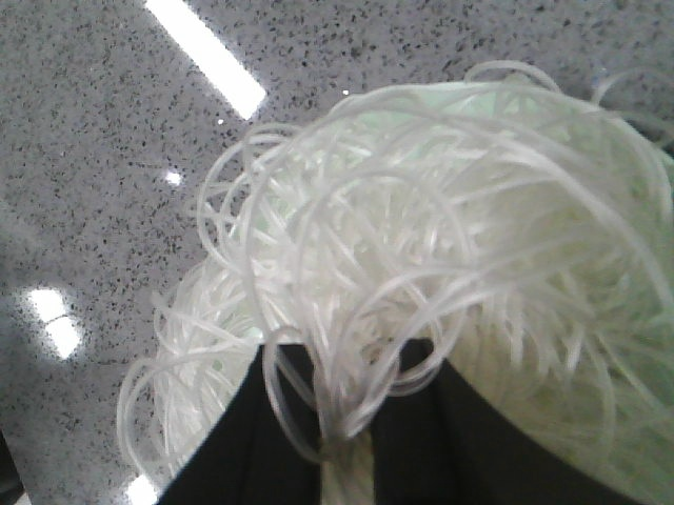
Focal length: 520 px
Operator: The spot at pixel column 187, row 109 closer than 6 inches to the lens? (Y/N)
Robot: N
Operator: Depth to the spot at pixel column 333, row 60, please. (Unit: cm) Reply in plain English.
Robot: The distance from the camera to the spot at pixel column 333, row 60 is 21.8 centimeters.
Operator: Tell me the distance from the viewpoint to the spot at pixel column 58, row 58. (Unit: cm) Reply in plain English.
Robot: Relative to the camera, the spot at pixel column 58, row 58 sits at a depth of 30.8 centimeters.
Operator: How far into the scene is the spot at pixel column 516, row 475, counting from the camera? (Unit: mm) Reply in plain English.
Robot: From the viewpoint of this photo, the spot at pixel column 516, row 475 is 69 millimeters away.
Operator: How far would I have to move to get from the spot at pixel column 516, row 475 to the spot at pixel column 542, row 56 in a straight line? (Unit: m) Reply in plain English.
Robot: A string stretched from the spot at pixel column 516, row 475 to the spot at pixel column 542, row 56 would measure 0.149 meters.
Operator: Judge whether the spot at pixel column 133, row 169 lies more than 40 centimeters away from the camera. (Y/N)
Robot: N
